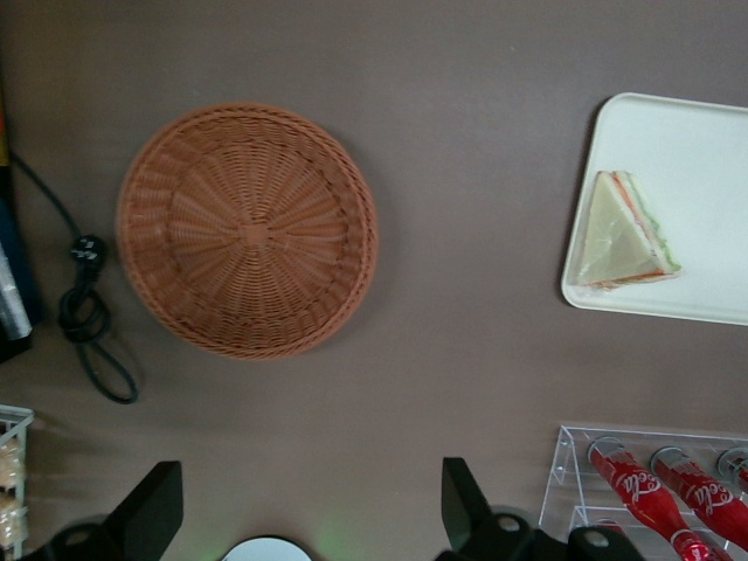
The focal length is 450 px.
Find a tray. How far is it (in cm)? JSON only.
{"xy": [703, 153], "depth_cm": 55.8}
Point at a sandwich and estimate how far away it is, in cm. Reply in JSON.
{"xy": [618, 234], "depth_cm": 56.7}
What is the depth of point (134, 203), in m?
0.511
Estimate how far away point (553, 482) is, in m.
0.664
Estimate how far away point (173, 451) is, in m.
0.635
